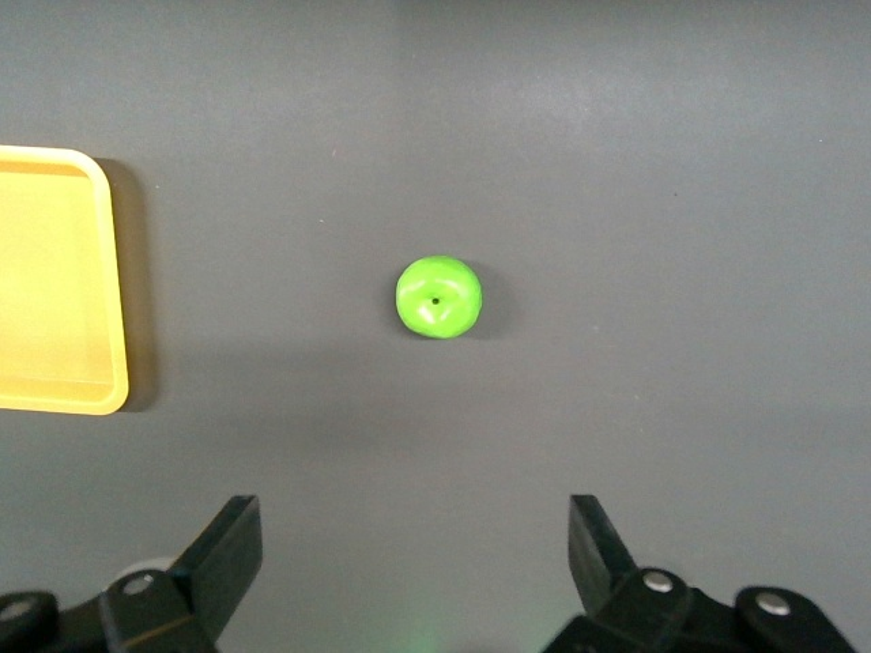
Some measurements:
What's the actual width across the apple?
The apple: about 76 mm.
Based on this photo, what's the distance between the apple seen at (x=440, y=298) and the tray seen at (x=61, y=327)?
It's about 411 mm.
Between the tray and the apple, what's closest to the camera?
That would be the apple.
